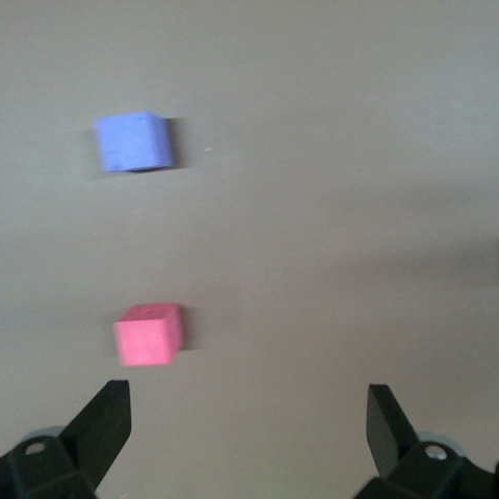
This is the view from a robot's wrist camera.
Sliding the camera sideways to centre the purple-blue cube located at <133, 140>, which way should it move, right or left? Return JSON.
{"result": "left"}
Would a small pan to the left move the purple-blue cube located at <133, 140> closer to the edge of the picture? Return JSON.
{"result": "no"}
